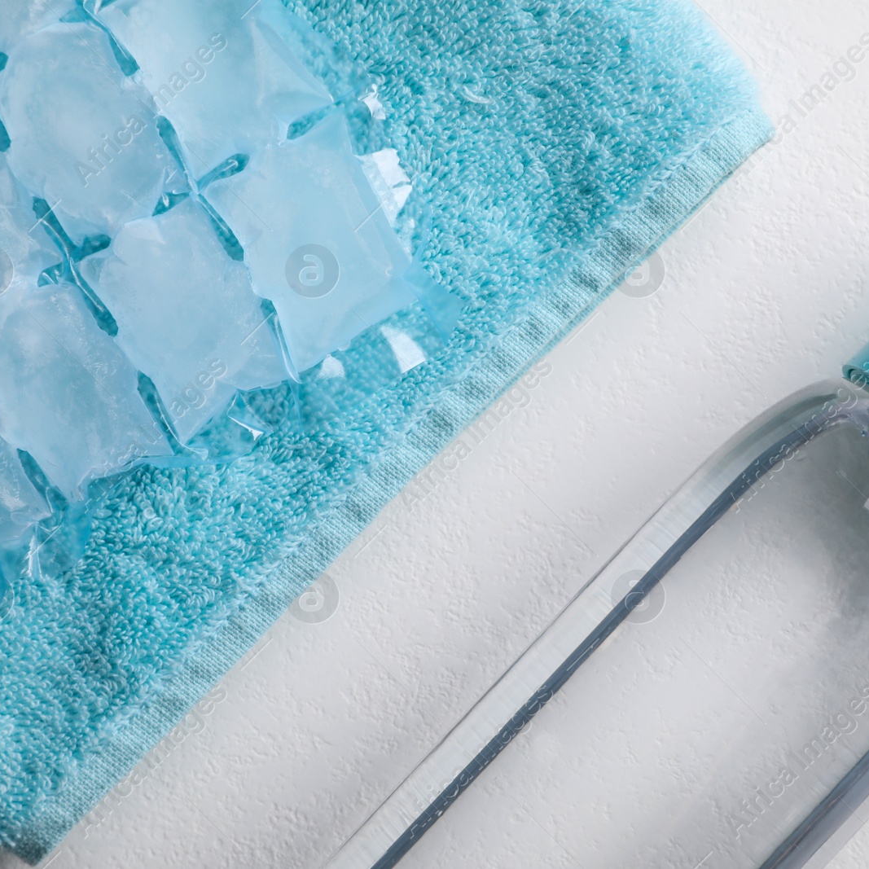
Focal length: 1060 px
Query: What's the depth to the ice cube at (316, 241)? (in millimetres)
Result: 204 millimetres or so.
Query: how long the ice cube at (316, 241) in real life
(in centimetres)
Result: About 4.0 centimetres.
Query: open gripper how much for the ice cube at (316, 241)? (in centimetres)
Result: 2.8 centimetres wide.
